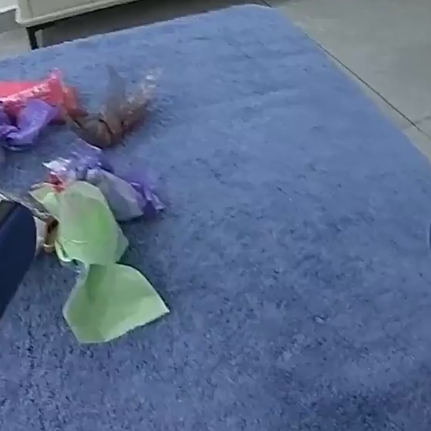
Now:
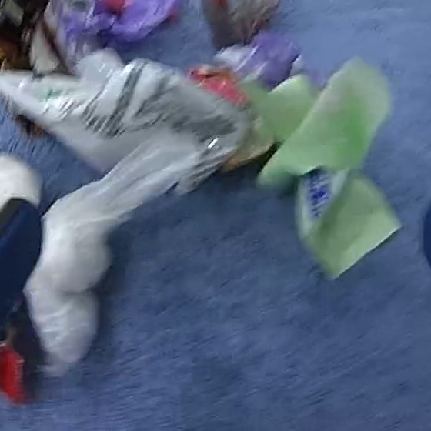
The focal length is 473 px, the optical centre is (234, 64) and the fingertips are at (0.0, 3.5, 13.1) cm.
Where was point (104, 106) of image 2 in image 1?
out of view
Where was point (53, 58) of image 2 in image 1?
out of view
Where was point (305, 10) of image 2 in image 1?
[188, 102]
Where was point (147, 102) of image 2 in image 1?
out of view
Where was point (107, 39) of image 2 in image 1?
[7, 143]
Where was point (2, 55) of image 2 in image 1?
out of view
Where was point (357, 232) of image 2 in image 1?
[129, 311]
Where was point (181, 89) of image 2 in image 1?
out of view
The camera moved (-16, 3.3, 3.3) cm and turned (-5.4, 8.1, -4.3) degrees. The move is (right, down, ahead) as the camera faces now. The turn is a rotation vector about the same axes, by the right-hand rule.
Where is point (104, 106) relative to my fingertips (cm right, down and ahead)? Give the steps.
Same point in image 1: out of view, so can't triangulate
Depth by eye ≈ 18.8 cm
Right of the camera = (x - centre x) · depth / focal length = (104 - 234) · 18.8 / 473 = -5.2 cm
Down from the camera = (y - centre y) · depth / focal length = (106 - 64) · 18.8 / 473 = 1.7 cm
From the fingertips = (right, down, depth) - fingertips = (-5.2, 1.7, 18.8) - (0.0, 3.5, 13.1) = (-5.2, -1.8, 5.7) cm
Between the fingers? no
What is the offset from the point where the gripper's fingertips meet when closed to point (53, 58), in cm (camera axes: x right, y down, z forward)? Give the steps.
Same point in image 1: out of view, so can't triangulate
Depth by eye ≈ 20.3 cm
Right of the camera ≈ -8.2 cm
Down from the camera ≈ -0.3 cm
From the fingertips = (right, down, depth) - fingertips = (-8.2, -0.3, 20.3) - (0.0, 3.5, 13.1) = (-8.2, -3.8, 7.2) cm
Between the fingers? no
